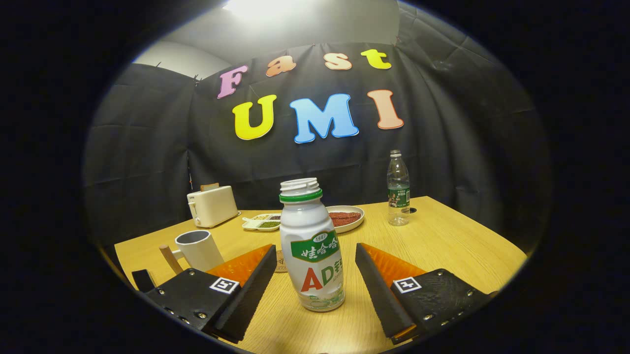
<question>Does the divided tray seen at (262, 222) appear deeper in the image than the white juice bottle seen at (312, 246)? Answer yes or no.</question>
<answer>yes</answer>
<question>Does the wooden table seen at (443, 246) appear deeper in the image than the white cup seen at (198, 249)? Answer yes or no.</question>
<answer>yes</answer>
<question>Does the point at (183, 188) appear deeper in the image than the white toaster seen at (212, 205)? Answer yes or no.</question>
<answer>yes</answer>
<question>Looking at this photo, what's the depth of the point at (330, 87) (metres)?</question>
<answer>0.820 metres</answer>
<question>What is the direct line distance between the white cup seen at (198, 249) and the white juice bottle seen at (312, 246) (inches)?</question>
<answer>8.6 inches</answer>
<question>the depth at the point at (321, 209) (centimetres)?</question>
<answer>13.9 centimetres</answer>
